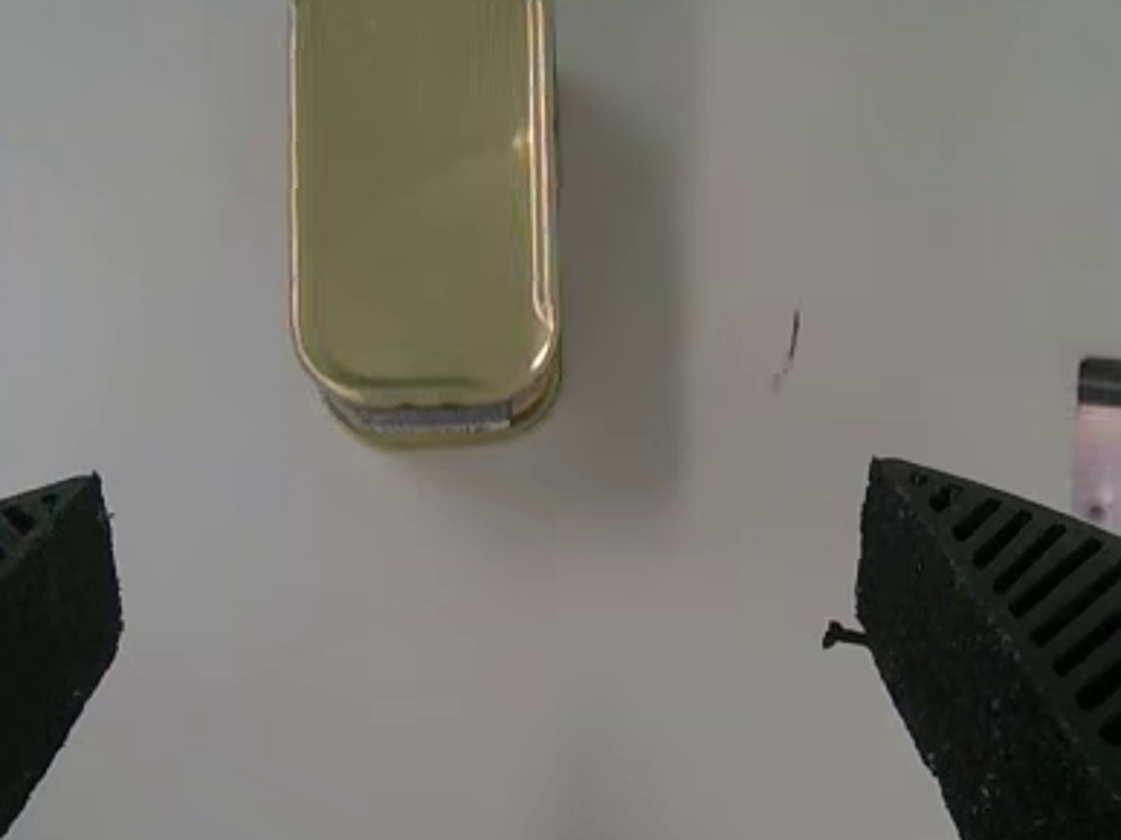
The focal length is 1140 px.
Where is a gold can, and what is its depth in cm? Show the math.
Pixel: (424, 62)
Edges: (291, 178), (554, 178)
Size in the image = 554 − 291 = 263 px
Real size ≈ 5.1 cm
Depth = focal length × real size ÷ size in the image = 1140 × 5.1 ÷ 263 = 22.1 cm
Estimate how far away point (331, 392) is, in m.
0.219
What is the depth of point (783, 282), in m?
0.279
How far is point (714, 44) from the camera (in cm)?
28.2
